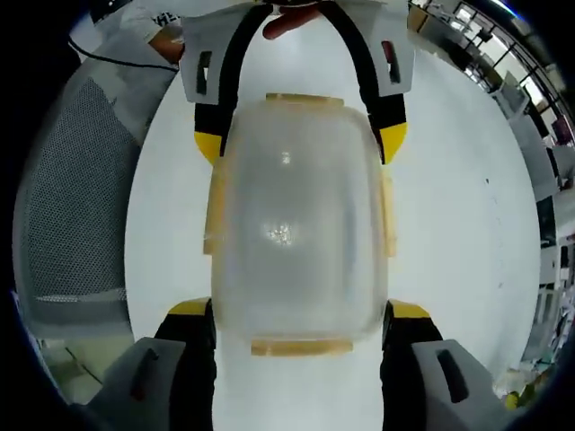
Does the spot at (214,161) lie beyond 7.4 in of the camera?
no
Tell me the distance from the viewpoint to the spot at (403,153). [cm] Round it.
about 21 cm
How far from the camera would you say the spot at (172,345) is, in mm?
about 52 mm
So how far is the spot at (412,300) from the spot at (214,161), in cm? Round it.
about 24 cm
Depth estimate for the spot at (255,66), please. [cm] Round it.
about 22 cm
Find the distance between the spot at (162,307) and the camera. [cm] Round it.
about 15 cm
